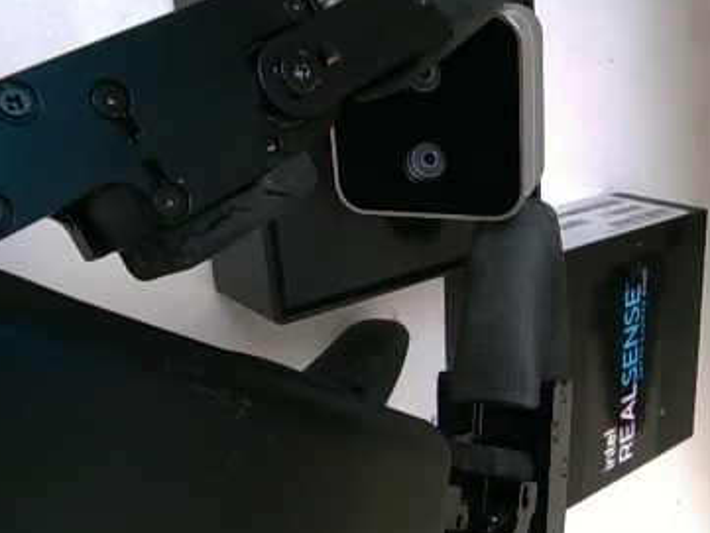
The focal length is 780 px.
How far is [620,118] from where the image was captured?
11.12 inches

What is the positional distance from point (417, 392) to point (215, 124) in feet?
0.605

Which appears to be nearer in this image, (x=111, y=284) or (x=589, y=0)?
(x=111, y=284)

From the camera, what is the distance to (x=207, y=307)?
0.208 meters

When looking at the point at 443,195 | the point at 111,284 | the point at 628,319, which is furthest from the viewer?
the point at 628,319

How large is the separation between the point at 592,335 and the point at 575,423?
30mm

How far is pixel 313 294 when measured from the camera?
18.1 centimetres

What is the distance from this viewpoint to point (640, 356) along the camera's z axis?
0.261 m

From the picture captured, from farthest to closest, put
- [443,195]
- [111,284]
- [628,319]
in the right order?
[628,319] > [111,284] > [443,195]

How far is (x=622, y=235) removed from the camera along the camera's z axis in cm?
24.2

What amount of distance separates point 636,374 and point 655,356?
11 mm

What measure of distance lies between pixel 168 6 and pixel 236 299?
7.4cm

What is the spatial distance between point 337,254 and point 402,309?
6.4 centimetres

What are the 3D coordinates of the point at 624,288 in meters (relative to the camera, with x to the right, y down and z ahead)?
(0.088, 0.007, 0.247)

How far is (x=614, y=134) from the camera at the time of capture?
0.282m

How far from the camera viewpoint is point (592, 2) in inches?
10.34

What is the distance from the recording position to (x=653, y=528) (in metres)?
0.348

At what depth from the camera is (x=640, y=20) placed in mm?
277

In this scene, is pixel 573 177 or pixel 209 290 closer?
pixel 209 290

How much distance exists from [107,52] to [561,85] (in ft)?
0.705

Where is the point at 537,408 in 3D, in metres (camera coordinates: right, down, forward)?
(0.031, 0.024, 0.131)

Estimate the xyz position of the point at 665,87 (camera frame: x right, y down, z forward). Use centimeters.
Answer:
(12.1, -7.0, 29.2)

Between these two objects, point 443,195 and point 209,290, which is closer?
point 443,195
